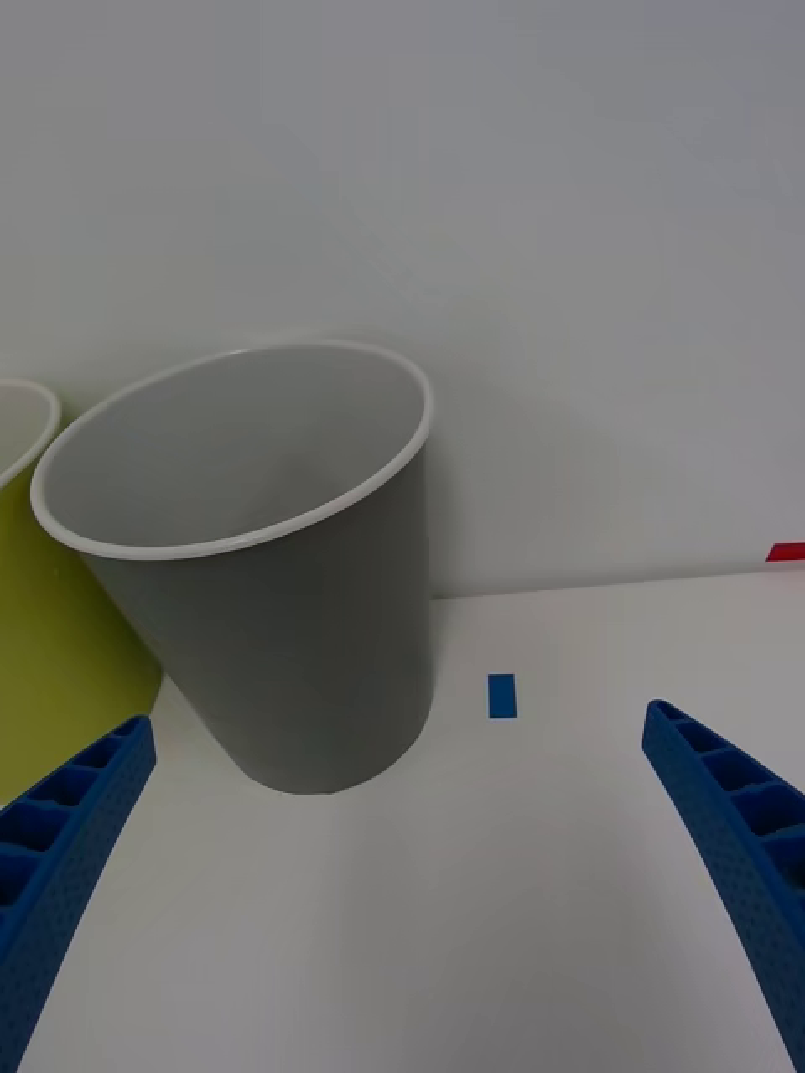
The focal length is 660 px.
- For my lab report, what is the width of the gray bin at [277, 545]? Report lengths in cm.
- ~17.3cm
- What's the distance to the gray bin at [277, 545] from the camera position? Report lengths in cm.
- ~27.0cm
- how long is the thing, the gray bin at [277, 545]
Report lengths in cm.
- ~25.7cm
